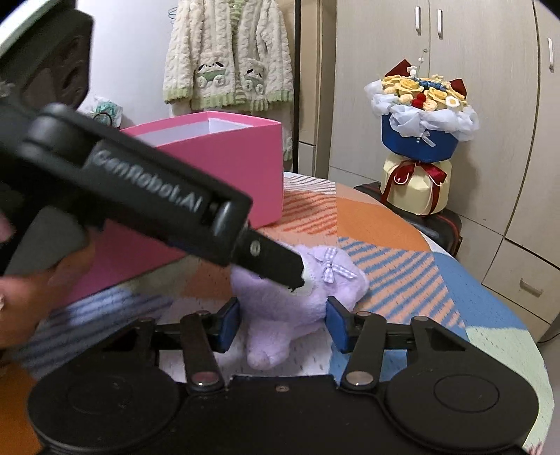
As far as I can tell, the spot at pixel 475,295 is 21.4 centimeters from the camera.
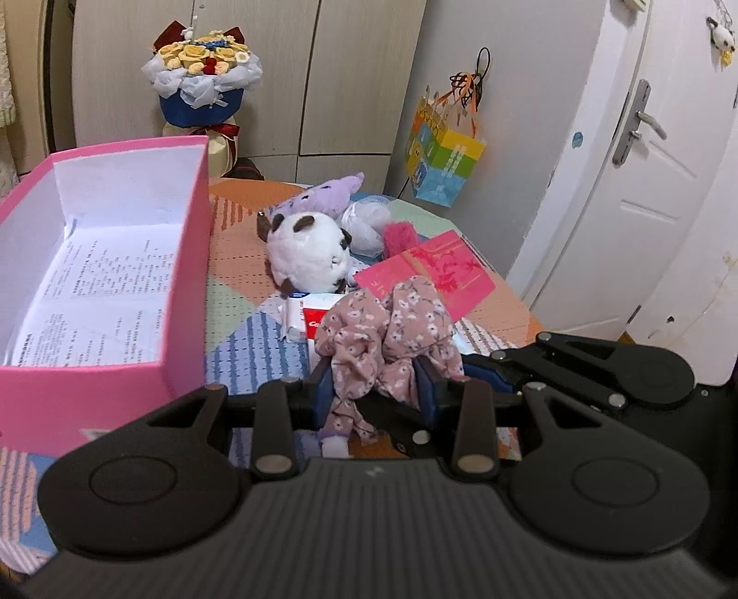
As far as I can tell, the spot at pixel 471,119 is 76.5 centimeters from the camera.
